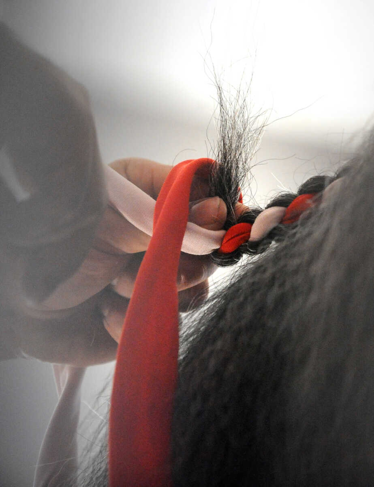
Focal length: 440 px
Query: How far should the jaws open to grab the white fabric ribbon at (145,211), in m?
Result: about 0.017 meters
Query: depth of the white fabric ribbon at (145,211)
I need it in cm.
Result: about 22.5 centimeters
